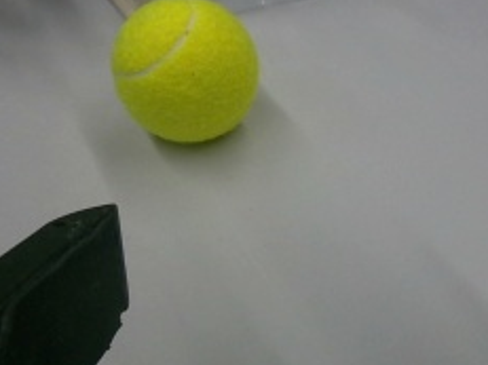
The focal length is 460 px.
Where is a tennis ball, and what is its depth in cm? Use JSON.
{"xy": [184, 60], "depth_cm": 18.5}
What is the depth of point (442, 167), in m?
0.24
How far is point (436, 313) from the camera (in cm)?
18.5
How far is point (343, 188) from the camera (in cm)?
22.3
